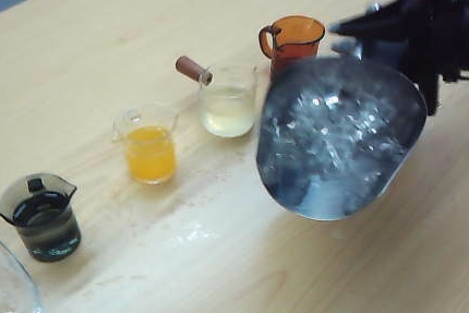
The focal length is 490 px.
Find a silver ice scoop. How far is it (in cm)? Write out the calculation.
Pixel: (343, 119)
Endpoints: (262, 113), (403, 160)
Span in the image = sqrt((403 - 262)^2 + (160 - 113)^2) = 149 px
Physical span: about 10.9 cm
Distance from the camera = focal length * physical span / span in the image = 490 * 10.9 / 149 = 35.8 cm
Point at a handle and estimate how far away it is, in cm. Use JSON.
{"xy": [192, 70], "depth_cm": 54.4}
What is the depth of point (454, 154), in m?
0.497
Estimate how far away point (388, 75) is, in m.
0.388
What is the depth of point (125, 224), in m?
0.470
